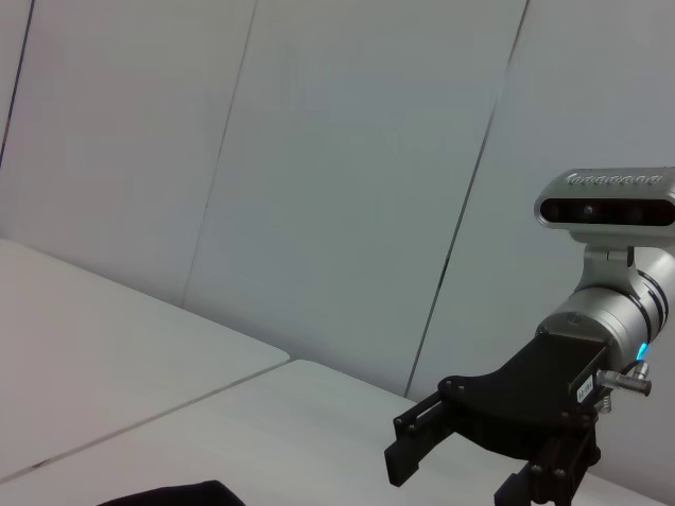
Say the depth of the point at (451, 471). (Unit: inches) 27.1 in
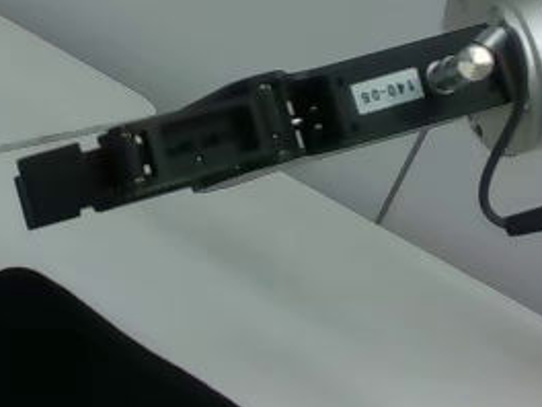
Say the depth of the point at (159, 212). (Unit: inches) 26.9 in
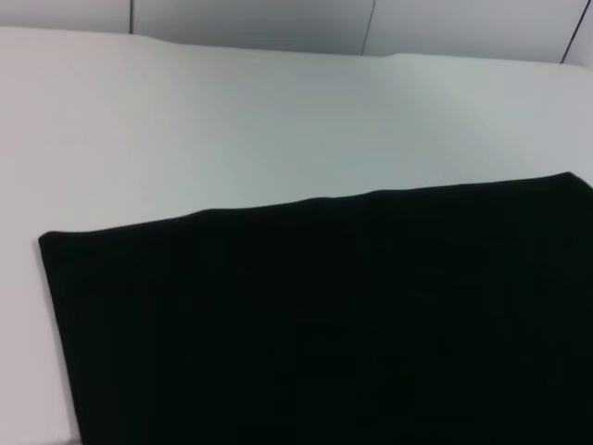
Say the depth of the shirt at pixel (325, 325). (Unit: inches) 14.2 in
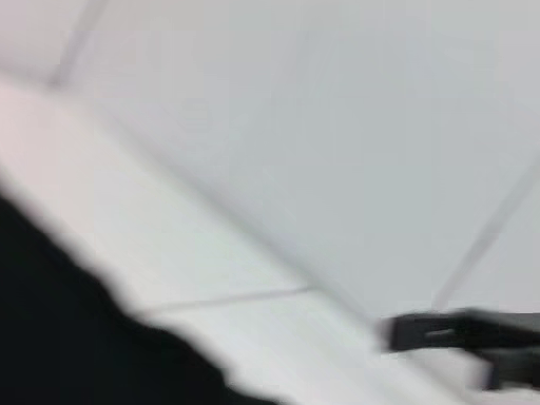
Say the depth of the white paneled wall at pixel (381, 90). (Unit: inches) 35.9 in
